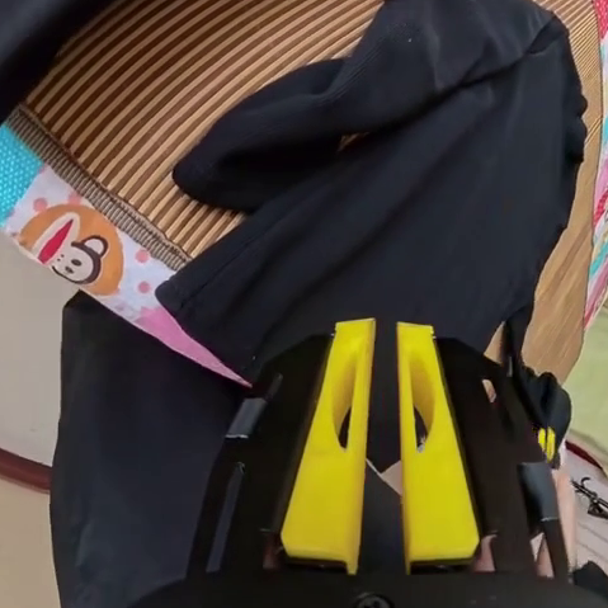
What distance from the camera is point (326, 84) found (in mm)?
246

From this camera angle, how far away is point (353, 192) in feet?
0.983

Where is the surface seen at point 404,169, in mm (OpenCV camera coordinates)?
(87, -125, 308)

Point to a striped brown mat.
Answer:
(283, 15)

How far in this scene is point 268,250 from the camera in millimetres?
284

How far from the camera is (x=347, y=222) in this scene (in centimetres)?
30.1

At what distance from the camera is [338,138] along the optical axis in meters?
0.274

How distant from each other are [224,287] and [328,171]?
0.413 ft

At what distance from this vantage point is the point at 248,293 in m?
0.294

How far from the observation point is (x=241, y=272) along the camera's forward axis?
0.921 ft

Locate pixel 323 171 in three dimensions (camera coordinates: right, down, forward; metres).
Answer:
(0.013, -0.110, 0.290)

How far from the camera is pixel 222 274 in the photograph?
27.6 cm

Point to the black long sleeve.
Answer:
(410, 183)

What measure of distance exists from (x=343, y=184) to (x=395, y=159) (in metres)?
0.058
